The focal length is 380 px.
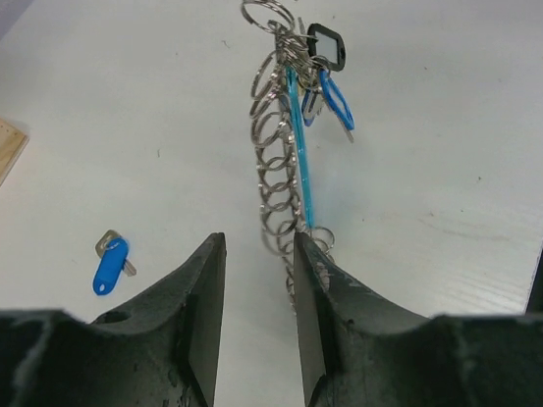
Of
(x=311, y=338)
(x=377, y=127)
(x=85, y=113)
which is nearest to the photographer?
(x=311, y=338)

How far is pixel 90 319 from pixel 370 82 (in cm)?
29.9

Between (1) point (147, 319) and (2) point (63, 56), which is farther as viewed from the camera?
(2) point (63, 56)

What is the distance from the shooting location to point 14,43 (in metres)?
0.53

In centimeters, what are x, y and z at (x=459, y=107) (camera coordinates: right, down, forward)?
(14.0, -7.2, 28.5)

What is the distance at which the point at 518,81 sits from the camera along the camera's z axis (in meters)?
0.28

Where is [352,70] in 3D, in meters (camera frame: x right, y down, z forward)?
(0.070, -0.116, 0.329)

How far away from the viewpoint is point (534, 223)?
0.24 metres

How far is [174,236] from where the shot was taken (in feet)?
1.03

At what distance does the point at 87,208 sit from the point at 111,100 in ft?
0.42

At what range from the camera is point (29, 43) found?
0.52 metres

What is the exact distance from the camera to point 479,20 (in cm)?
31.1

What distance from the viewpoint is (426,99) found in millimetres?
296

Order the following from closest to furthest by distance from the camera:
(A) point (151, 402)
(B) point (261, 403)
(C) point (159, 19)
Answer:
(A) point (151, 402)
(B) point (261, 403)
(C) point (159, 19)

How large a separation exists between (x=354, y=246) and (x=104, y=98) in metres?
0.32

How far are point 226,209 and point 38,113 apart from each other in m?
0.30

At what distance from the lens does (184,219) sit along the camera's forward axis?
12.54 inches

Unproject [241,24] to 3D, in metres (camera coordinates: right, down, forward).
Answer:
(-0.032, -0.190, 0.397)

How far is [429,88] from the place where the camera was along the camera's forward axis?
0.980ft

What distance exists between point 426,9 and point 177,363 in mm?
365

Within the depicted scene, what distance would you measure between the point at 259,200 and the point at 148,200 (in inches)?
4.14

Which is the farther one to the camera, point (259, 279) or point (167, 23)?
point (167, 23)

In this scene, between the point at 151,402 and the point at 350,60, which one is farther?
the point at 350,60
